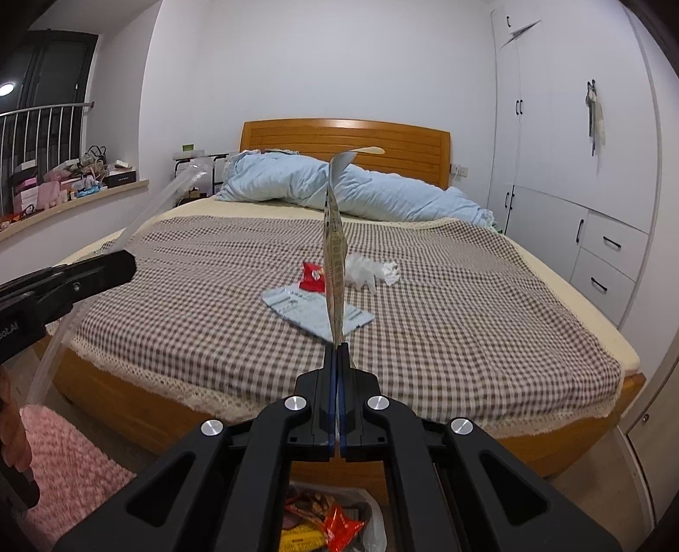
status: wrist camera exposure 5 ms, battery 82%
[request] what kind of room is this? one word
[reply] Bedroom
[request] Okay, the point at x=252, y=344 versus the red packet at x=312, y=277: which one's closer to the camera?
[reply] the point at x=252, y=344
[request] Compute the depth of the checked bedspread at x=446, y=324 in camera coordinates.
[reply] Looks like 422 mm.
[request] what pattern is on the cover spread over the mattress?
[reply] Small checks
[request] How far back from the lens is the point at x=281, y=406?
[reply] Roughly 75 mm.
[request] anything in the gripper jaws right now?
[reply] Yes, the jaws are holding a thin, upright wrapper-like piece.
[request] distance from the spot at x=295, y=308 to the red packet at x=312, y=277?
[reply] They're about 97 mm apart.
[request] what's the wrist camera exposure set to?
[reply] 5 ms
